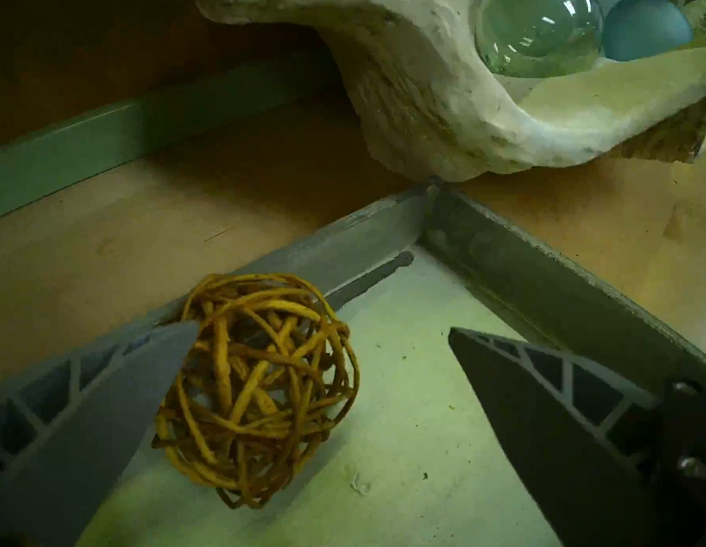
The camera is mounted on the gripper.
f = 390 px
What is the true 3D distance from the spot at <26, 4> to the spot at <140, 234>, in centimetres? They're about 20.0cm apart.
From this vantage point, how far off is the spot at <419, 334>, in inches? 8.3in.
